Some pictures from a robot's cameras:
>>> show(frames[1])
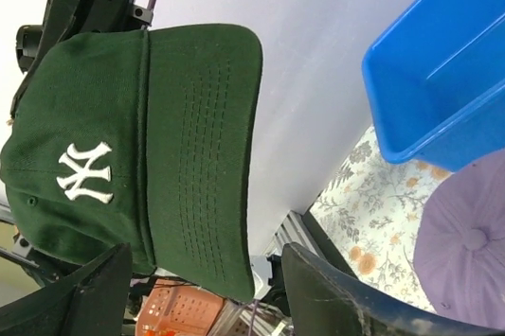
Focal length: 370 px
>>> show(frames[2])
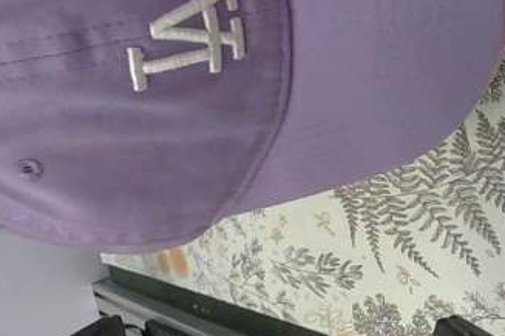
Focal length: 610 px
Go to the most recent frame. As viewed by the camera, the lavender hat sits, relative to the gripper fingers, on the left.
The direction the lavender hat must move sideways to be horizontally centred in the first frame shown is left.
